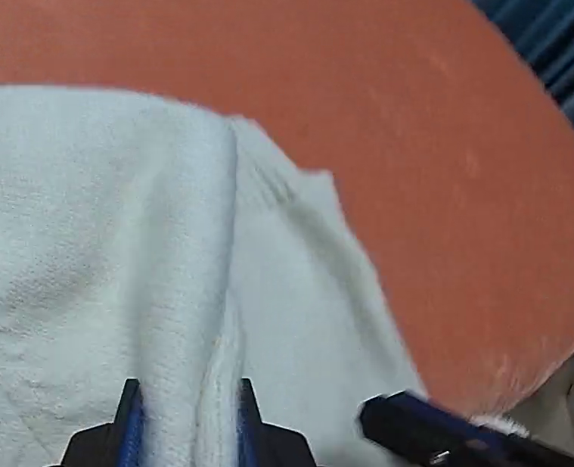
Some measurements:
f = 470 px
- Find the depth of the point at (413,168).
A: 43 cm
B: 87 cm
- A
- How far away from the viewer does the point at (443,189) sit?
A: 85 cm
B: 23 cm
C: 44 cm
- C
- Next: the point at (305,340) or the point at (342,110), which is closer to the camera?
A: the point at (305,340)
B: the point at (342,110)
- A
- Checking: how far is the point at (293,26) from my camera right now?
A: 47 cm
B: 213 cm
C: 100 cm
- A
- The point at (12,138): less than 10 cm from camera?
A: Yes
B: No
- B
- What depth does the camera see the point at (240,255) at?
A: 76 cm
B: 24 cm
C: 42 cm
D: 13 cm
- B
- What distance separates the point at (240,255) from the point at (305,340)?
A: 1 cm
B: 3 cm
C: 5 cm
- C
